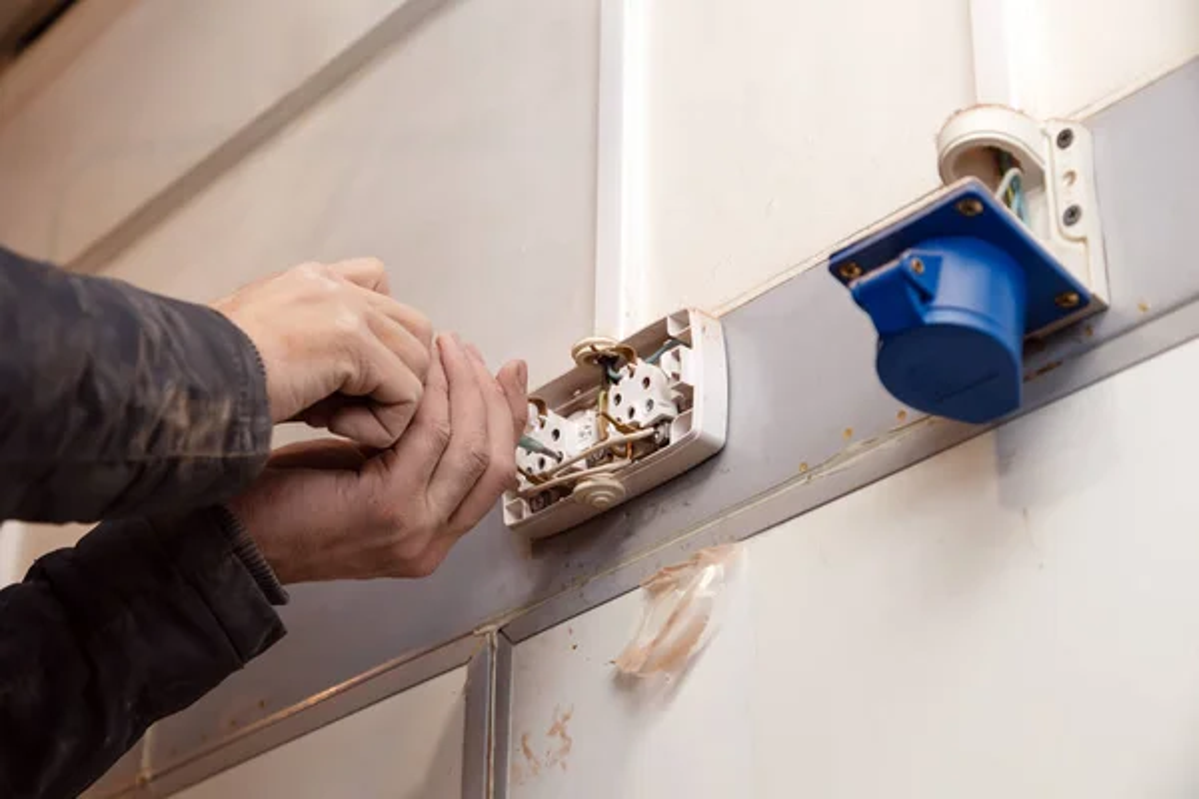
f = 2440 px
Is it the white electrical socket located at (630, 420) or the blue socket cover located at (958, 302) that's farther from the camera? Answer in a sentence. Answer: The white electrical socket is the farther one.
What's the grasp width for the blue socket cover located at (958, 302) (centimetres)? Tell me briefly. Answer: Probably around 8 cm.
